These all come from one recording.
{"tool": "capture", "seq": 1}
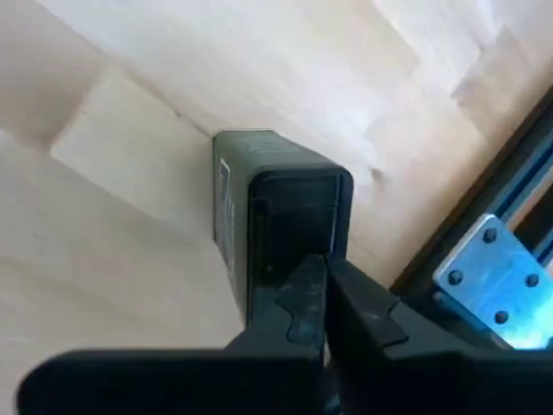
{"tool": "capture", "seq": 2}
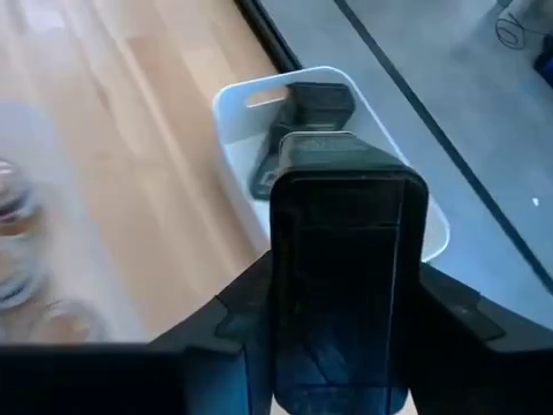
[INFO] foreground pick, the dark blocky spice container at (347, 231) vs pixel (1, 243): The dark blocky spice container at (347, 231).
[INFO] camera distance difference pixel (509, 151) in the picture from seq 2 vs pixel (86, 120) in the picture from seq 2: 52.4in.
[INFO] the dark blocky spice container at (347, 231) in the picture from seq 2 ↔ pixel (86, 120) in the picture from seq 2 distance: 14.1in.
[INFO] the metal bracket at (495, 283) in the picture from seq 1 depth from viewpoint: 7.5in.
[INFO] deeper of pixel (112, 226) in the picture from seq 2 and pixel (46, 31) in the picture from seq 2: Pixel (46, 31) in the picture from seq 2.
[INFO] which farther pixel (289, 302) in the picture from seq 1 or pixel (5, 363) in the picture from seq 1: Pixel (5, 363) in the picture from seq 1.
